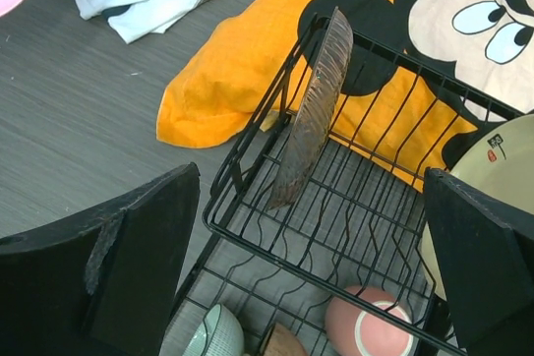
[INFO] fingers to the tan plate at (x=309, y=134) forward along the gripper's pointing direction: 5.7 centimetres
